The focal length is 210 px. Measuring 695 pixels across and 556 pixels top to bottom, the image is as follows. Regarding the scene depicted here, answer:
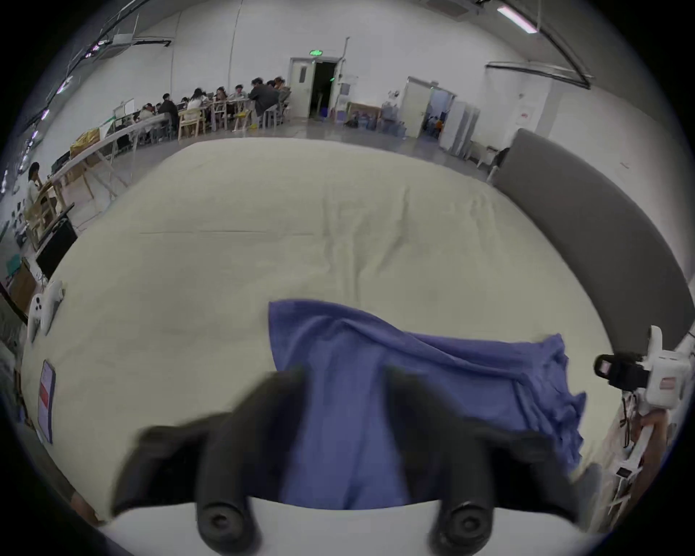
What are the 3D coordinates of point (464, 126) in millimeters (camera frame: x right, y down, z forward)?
(3497, -4560, 4393)

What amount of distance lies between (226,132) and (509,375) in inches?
208.90

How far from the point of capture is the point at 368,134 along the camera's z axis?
14.797ft

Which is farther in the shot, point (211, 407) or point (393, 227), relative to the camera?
point (393, 227)

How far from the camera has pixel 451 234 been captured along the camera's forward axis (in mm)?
474

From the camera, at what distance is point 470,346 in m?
0.256

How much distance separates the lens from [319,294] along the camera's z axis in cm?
28.9

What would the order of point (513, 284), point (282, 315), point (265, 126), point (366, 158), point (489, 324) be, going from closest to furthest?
point (282, 315) → point (489, 324) → point (513, 284) → point (366, 158) → point (265, 126)

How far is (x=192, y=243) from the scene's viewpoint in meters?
0.315

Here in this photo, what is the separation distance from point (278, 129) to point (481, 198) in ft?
14.931

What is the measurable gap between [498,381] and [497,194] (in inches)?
48.88

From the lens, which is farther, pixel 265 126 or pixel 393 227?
pixel 265 126

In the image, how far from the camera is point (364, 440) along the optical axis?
0.559 ft

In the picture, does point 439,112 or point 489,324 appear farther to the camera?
point 439,112

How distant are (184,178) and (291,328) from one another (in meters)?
0.677

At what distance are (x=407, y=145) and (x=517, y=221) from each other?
4.942 meters

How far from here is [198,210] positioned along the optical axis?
382 mm

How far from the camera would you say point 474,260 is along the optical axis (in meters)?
0.419

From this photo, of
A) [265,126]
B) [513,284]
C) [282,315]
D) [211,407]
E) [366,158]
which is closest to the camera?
[211,407]

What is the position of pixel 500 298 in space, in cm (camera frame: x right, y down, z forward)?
(31.9, 4.1, 35.2)

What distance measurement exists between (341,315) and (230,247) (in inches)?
9.10

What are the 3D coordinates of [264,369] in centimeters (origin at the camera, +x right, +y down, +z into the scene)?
(-9.5, 10.3, 20.8)

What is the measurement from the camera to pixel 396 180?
2.187ft
